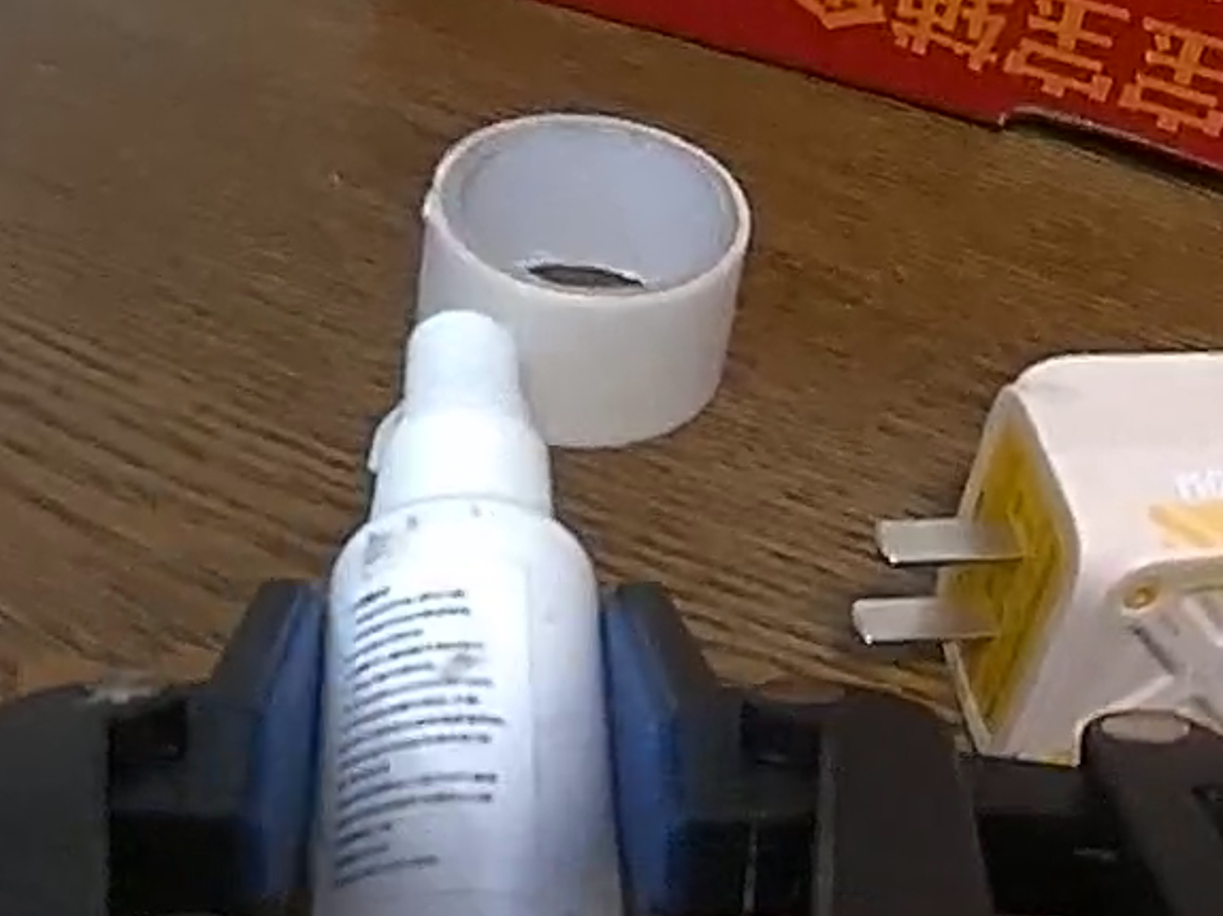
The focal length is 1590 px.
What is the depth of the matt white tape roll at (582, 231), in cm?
21.0
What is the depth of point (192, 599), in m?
0.190
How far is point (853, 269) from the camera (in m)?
0.250
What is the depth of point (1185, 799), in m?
0.079
